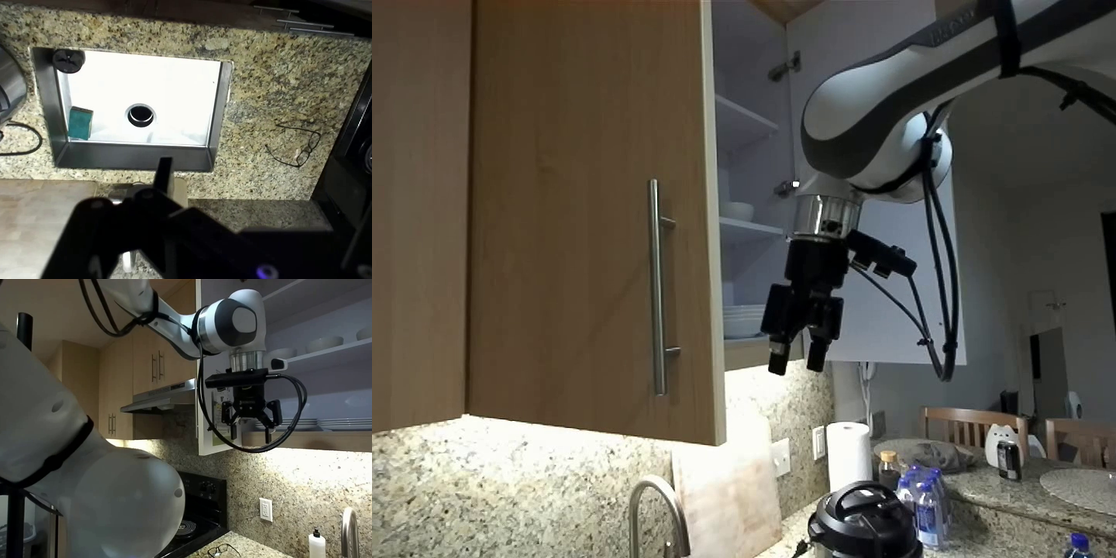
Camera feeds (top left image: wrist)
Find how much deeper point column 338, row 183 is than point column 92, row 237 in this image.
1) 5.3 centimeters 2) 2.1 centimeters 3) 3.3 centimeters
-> 1)
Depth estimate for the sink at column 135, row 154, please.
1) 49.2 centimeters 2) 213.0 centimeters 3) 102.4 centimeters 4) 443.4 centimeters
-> 3)
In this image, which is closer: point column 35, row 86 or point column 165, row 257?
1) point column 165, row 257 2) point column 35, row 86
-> 1)
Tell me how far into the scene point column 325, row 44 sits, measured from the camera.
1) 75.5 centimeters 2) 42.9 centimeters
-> 1)
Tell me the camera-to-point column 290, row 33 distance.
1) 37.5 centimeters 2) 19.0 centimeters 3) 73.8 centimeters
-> 3)
